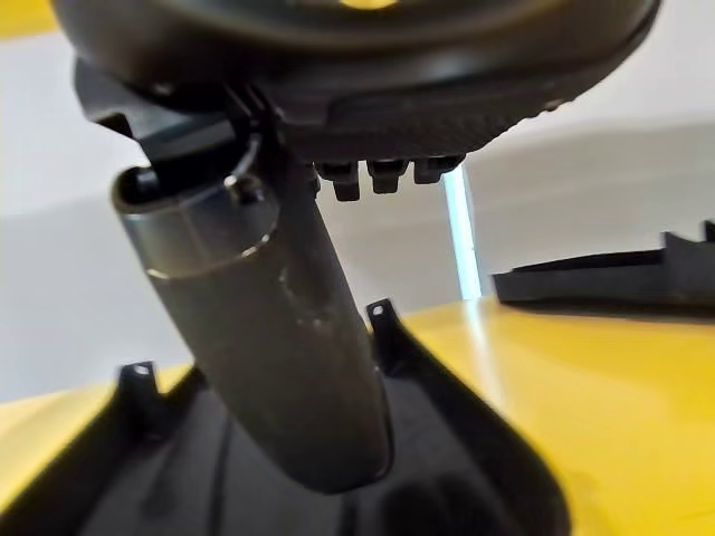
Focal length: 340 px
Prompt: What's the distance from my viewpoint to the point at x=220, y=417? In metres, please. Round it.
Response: 0.18 m

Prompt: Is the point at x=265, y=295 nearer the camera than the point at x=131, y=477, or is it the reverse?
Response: The point at x=265, y=295

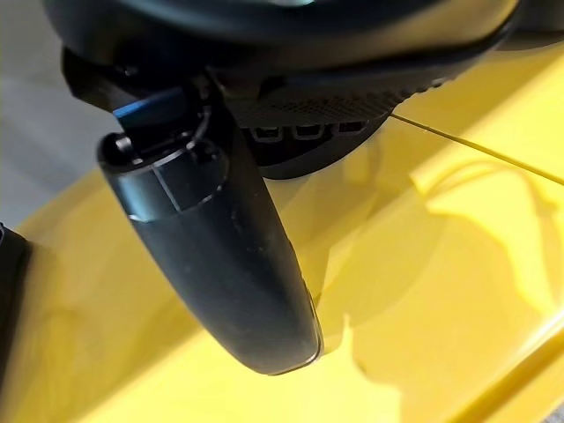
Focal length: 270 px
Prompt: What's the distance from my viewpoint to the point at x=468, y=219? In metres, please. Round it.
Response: 0.12 m

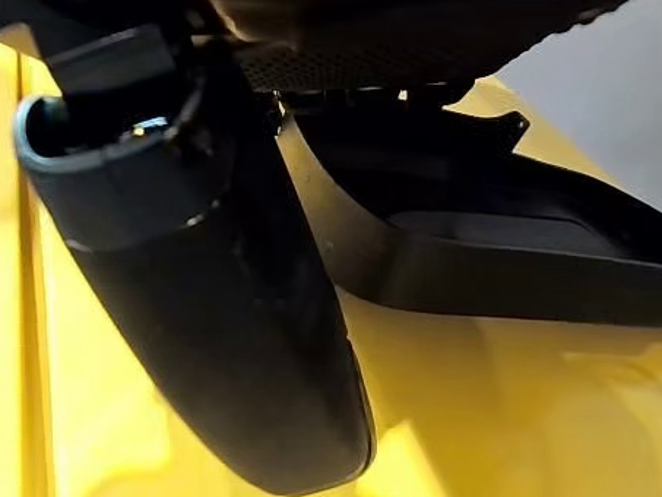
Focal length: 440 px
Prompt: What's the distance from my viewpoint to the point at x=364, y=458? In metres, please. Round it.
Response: 0.09 m

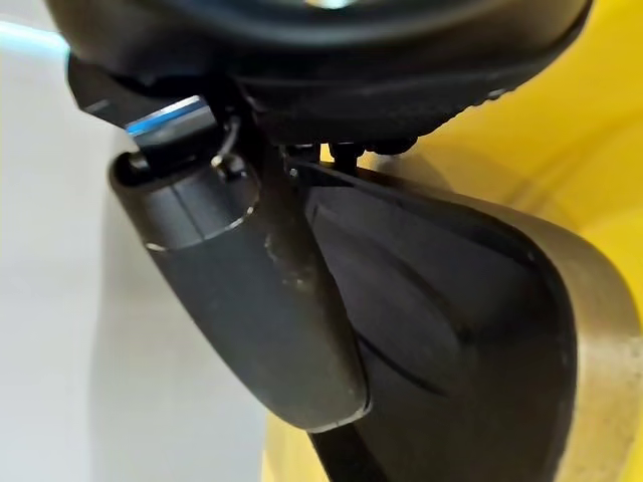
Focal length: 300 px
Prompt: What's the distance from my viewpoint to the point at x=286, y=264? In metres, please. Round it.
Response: 0.07 m

